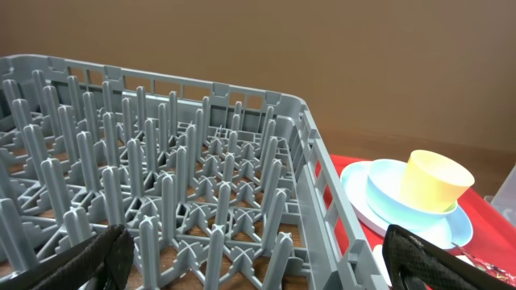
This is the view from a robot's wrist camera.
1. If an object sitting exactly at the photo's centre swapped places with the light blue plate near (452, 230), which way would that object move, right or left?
right
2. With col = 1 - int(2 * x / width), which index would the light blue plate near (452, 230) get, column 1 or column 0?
column 0
